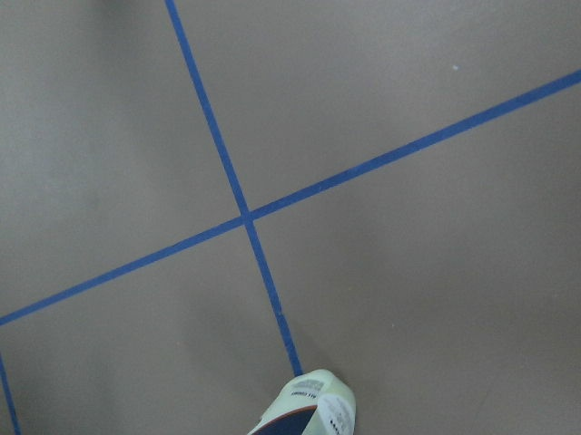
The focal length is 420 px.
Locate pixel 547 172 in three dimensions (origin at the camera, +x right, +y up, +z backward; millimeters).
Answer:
(219, 37, -356)

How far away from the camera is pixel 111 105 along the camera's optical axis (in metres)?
0.497

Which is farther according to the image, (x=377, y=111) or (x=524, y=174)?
(x=377, y=111)

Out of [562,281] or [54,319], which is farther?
[54,319]

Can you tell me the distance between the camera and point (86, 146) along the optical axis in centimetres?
50.9

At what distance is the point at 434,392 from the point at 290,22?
38.7cm

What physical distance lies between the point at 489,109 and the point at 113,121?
40.6 cm

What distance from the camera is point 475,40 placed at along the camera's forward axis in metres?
0.374

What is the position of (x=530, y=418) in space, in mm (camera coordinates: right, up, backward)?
(208, -175, -360)

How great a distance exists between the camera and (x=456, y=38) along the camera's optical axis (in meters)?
0.379

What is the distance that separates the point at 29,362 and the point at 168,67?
1.362 ft

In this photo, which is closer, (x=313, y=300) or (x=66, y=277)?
(x=313, y=300)

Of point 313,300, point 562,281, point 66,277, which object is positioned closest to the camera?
point 562,281

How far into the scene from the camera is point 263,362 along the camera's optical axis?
0.438 m

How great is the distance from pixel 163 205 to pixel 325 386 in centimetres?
26.1

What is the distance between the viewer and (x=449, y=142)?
0.381 metres

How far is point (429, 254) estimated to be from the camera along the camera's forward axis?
15.20 inches

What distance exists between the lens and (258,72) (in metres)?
0.439

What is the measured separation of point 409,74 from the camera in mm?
391

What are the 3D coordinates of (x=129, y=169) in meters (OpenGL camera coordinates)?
(-0.189, 0.055, -0.490)

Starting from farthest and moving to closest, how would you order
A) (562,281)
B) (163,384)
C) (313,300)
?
(163,384) → (313,300) → (562,281)

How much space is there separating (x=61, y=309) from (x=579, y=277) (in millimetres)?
560

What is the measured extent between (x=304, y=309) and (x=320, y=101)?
210 mm
